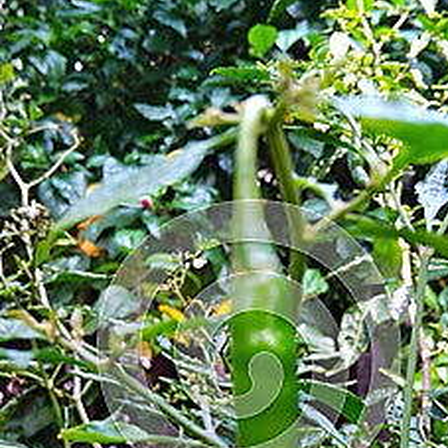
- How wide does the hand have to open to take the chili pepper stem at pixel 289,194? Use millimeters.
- 4 millimeters
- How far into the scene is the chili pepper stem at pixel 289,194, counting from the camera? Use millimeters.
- 289 millimeters
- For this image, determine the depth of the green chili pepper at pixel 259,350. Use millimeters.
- 285 millimeters
